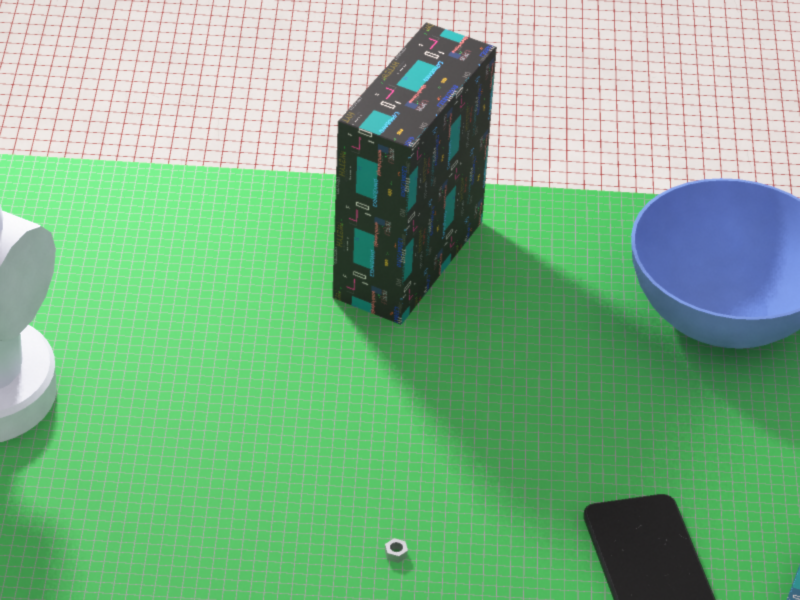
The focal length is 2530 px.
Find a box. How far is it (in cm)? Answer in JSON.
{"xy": [412, 171], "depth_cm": 204.7}
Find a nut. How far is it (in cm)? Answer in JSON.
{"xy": [398, 546], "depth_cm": 197.0}
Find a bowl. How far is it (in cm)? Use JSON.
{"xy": [722, 260], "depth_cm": 221.9}
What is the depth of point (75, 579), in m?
1.937
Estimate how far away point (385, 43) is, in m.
3.643
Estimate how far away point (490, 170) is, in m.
3.444
